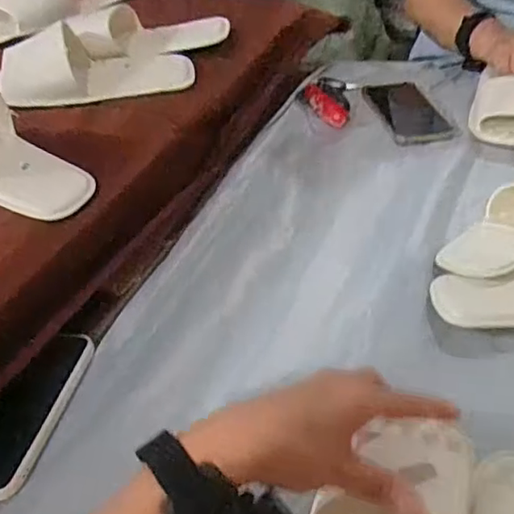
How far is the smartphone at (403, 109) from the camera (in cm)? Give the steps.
Opposite edges: (361, 88), (456, 133)
True span across the view ≈ 14.2 cm
Apparent span = √((456 - 361)² + (133 - 88)²) = 105 px
Focal length ≈ 600 px
Distance = focal length × true span / apparent span = 600 × 14.2 / 105 = 81.1 cm
